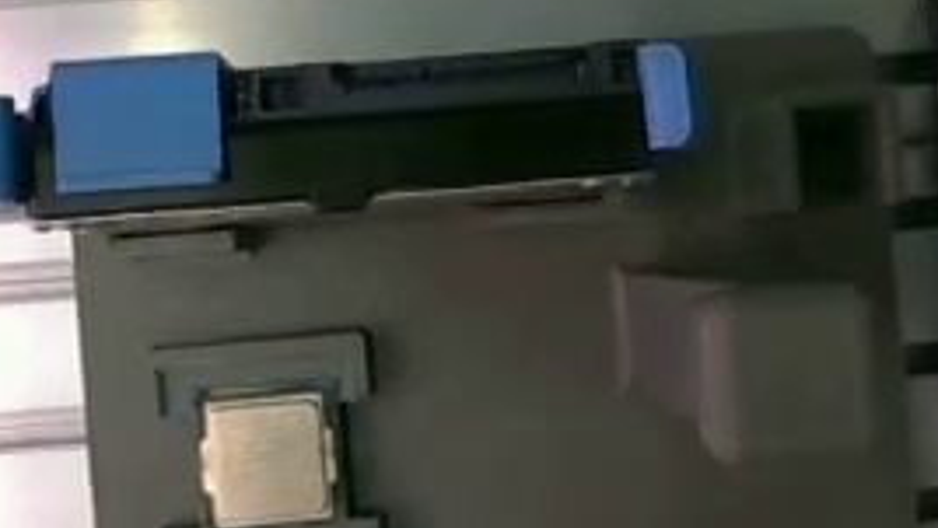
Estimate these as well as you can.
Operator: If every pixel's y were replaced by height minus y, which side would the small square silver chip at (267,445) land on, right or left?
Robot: Left.
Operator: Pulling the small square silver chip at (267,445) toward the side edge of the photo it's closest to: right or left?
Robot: Left.
